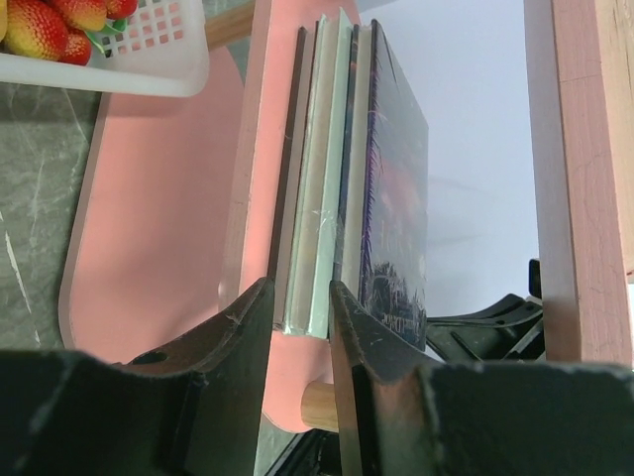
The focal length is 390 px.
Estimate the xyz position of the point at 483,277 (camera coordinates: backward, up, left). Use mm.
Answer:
(-757, -72, -330)

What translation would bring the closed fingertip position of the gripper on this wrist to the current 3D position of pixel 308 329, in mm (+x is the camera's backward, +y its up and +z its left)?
(-58, -30, -2)

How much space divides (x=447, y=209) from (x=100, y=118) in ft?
2.04

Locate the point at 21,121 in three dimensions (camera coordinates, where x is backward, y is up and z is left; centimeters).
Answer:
(-29.2, 9.1, 22.4)

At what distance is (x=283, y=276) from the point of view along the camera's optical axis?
0.23 metres

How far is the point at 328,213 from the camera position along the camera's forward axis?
0.748 feet

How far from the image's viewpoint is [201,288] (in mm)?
413

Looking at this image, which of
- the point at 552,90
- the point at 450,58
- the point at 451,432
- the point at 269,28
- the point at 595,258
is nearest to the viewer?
the point at 451,432

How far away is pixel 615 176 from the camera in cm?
14.6

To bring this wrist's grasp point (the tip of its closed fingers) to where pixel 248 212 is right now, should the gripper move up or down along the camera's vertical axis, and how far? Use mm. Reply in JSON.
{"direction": "up", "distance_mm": 34}

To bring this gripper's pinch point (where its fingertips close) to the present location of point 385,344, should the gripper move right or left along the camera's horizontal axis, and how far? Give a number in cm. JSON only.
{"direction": "right", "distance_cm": 2.1}

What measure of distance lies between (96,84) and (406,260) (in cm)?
24.0

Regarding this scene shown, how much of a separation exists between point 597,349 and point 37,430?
0.540 feet

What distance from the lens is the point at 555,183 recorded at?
0.17m

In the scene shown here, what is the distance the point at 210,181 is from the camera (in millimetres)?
433

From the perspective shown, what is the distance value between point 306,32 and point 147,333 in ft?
0.94

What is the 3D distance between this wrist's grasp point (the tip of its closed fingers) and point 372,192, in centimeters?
11.0

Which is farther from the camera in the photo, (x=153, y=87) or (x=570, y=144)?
(x=153, y=87)

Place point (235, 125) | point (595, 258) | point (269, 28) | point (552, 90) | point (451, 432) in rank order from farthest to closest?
point (235, 125) > point (269, 28) > point (552, 90) > point (595, 258) > point (451, 432)

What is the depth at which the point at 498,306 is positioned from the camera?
1.285 ft

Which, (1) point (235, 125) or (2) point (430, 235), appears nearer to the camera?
(1) point (235, 125)

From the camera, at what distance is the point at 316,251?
0.22 meters

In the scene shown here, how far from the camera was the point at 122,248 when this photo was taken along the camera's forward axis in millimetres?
334

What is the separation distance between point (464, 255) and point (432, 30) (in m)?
0.43

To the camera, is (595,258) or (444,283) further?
(444,283)

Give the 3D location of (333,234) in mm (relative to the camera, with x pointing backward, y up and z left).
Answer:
(-228, 4, -10)

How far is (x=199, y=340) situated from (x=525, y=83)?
0.75 metres
